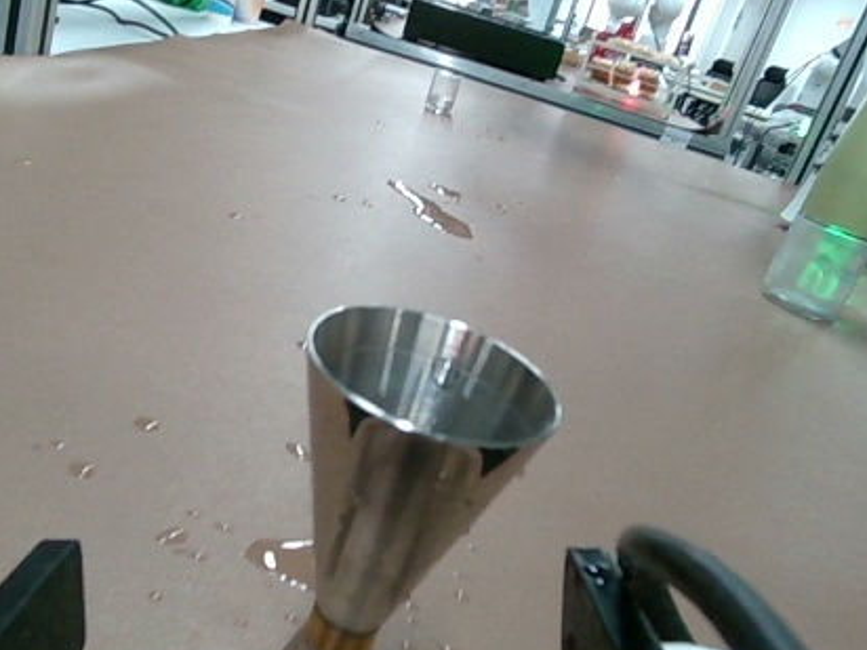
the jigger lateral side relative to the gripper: right
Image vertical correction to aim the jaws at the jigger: up
